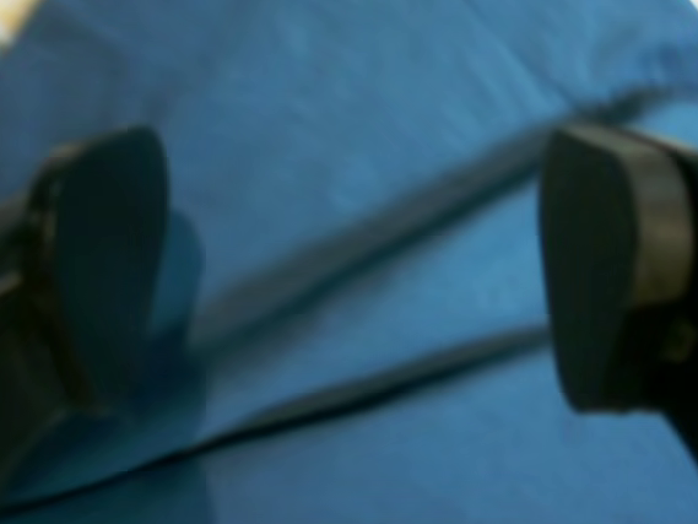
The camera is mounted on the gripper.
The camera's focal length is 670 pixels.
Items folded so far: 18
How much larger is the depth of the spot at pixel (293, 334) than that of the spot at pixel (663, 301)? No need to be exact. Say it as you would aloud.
fifteen centimetres
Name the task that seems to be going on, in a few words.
Handling or folding blue fabric
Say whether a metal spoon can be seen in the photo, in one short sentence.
No, there is no metal spoon in view.
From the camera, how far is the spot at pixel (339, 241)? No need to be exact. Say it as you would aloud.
twenty-five centimetres
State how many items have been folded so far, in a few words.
18 items
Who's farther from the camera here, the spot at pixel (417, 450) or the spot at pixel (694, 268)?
the spot at pixel (417, 450)
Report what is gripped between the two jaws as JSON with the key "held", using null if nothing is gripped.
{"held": null}
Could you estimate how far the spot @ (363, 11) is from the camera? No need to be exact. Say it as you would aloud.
twenty-five centimetres
